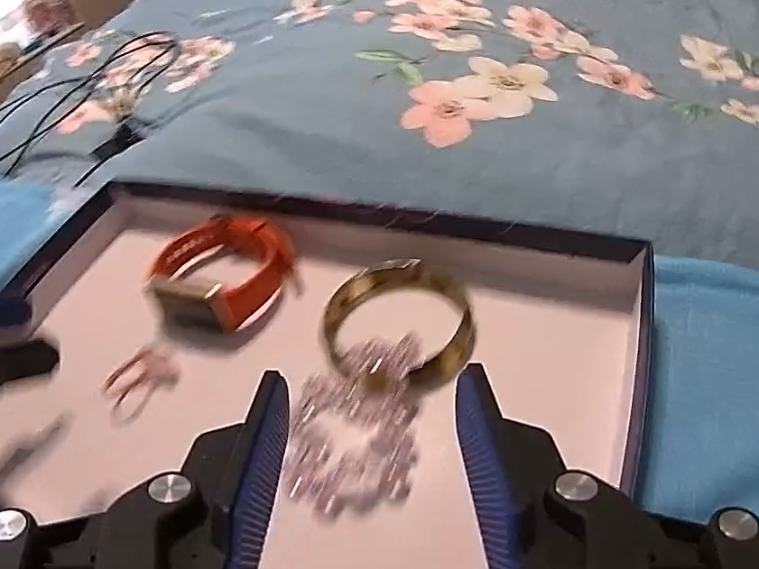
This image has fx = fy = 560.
Edge to edge, how wide is the orange smartwatch at pixel <193, 302>? Answer in cm. Leave out the unit.
Answer: 6.8
For this image, determine the depth of the orange smartwatch at pixel <193, 302>. Answer in cm. Leave out the unit.
Answer: 23.3
Can you measure the orange smartwatch at pixel <193, 302> to the light blue flowered cloth at pixel <599, 46>? Answer in cm. Leave out the unit.
Answer: 57.8
